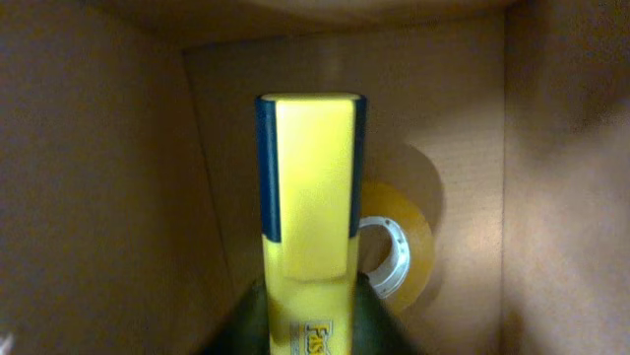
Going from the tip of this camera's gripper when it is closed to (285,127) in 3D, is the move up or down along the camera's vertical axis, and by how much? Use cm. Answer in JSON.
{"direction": "up", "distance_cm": 4.4}

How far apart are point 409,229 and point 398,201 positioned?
0.041ft

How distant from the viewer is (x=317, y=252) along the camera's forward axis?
0.072 metres

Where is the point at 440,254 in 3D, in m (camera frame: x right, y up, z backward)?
(0.062, -0.038, -0.153)

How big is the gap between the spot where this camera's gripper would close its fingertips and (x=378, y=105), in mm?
82

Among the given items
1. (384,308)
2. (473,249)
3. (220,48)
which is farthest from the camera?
(473,249)

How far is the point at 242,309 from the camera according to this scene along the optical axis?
7.2 cm

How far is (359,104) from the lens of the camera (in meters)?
0.064

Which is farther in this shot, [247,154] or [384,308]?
[247,154]

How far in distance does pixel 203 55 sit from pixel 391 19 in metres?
0.076

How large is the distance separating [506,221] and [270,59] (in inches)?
5.06

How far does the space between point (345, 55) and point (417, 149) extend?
0.051 meters

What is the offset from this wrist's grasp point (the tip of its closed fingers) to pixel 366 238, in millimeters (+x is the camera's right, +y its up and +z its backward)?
(24, 7, -47)

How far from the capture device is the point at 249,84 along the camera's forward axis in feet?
0.433

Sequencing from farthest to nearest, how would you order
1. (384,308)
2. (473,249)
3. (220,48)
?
(473,249), (220,48), (384,308)

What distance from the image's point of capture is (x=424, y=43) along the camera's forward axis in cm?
13.1

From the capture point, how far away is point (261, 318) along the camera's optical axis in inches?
2.92

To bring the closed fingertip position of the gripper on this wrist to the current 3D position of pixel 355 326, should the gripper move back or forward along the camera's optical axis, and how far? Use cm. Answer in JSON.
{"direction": "back", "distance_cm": 1.8}

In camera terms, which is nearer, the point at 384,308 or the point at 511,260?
the point at 384,308

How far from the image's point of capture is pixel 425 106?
0.136m

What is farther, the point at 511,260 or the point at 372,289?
the point at 511,260

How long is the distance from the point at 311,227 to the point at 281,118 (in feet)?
0.080

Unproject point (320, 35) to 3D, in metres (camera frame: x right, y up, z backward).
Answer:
(0.003, 0.057, -0.129)

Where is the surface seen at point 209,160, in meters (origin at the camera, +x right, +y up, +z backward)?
(-0.045, 0.007, -0.138)

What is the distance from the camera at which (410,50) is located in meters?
0.131

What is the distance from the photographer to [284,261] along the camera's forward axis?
0.072m

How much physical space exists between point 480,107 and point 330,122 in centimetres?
10.3
